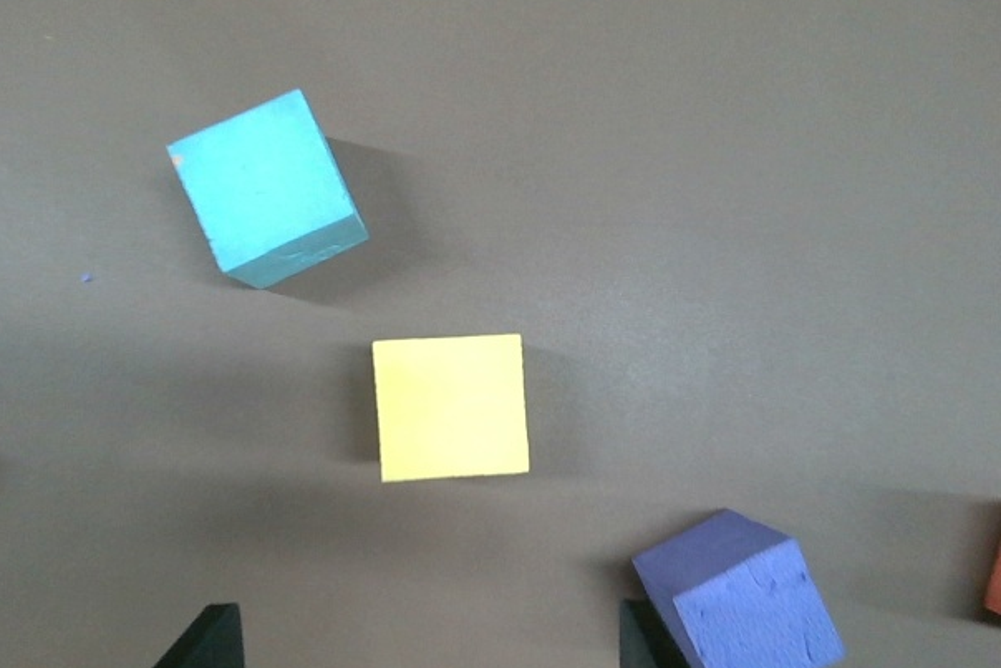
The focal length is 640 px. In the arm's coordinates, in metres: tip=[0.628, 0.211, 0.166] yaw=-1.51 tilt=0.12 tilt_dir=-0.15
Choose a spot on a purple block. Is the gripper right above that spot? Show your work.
Purple block: at (739, 599)
Where the gripper would land: (443, 489)
Offset right in the image ≈ 0.130 m
Offset up in the image ≈ -0.042 m
Image right, in the arm's axes = (cos(yaw), sin(yaw)) = (cos(-1.51), sin(-1.51)) = (0.061, -0.998)
Image up, in the arm's axes = (-sin(yaw), cos(yaw)) = (0.998, 0.061)
Move = offset right × image right + offset up × image up = 0.130 × (0.061, -0.998) + (-0.042) × (0.998, 0.061) = (-0.034, -0.132) m
Target = tip + move = (0.628, 0.211) + (-0.034, -0.132) = (0.594, 0.079) m
Length of the move = √((-0.034)² + (-0.132)²) = 0.136 m
Lined up (within 0.02 m)? 0.136 ≥ 0.02, so no
